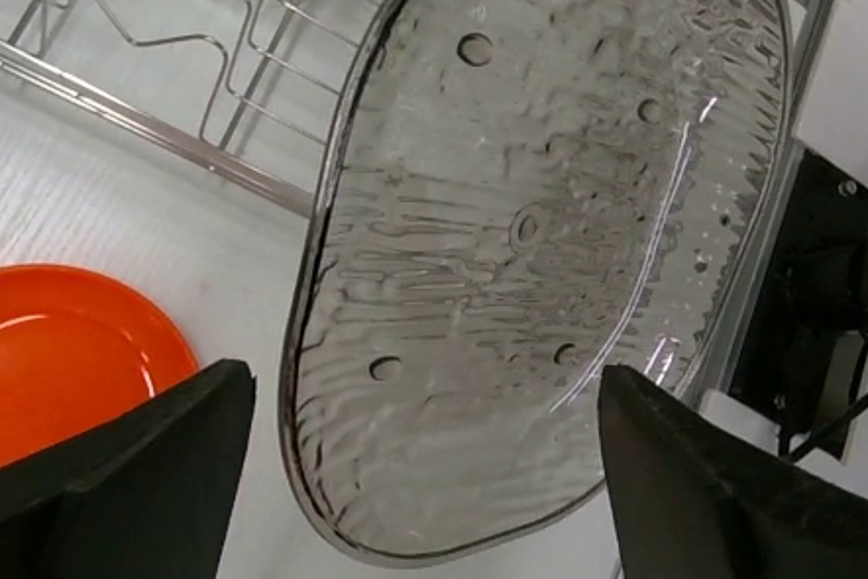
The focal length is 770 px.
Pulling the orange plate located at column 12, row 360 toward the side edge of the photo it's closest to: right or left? left
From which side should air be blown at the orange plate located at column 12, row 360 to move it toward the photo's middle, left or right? left
